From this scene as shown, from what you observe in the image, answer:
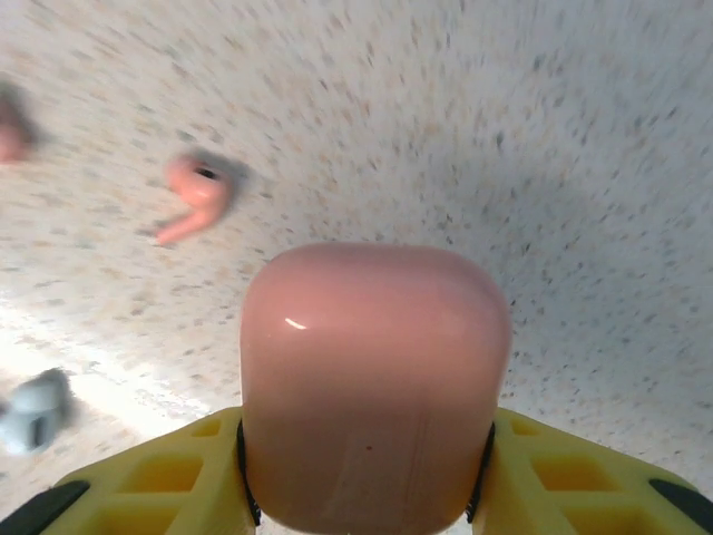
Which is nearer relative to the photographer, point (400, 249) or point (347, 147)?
point (400, 249)

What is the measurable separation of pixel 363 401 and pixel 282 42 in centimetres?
12.6

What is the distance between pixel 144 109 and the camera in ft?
0.461

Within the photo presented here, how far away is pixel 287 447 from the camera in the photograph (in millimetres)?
72

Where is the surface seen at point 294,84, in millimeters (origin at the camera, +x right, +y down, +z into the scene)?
(-22, -64, 147)

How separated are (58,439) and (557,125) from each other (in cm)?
21.1

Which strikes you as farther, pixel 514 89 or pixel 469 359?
pixel 514 89

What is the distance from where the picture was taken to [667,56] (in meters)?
0.169

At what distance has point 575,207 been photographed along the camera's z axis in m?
0.169

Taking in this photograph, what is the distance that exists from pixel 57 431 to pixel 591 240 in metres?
0.204

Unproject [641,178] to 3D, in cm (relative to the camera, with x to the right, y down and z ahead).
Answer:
(11.3, -3.7, 17.2)

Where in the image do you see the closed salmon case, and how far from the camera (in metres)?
(373, 379), 0.067 metres

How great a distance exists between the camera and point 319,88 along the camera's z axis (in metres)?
0.149

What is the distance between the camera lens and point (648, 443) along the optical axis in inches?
7.33

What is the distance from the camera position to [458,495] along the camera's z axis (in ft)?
0.247

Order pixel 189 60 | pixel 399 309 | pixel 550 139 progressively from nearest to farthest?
1. pixel 399 309
2. pixel 189 60
3. pixel 550 139

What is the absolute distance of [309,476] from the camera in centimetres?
7.4

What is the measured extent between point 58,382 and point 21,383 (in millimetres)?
11
